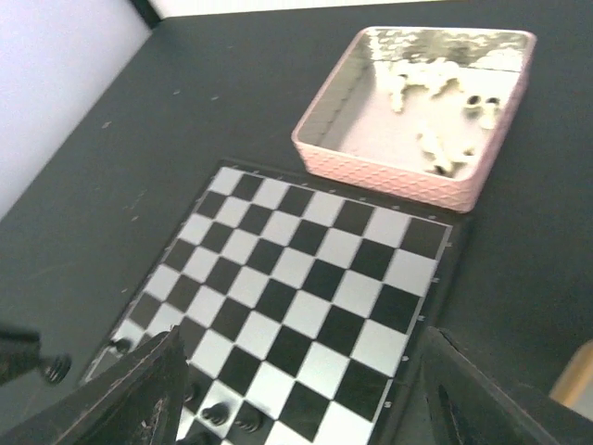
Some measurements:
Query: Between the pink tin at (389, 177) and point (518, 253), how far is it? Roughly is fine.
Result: 0.12 m
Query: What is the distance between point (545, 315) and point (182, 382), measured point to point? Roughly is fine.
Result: 0.26 m
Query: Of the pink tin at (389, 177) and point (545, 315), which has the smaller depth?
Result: point (545, 315)
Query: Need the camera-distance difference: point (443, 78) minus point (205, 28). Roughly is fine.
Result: -0.27 m
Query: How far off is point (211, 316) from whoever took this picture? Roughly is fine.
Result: 0.33 m
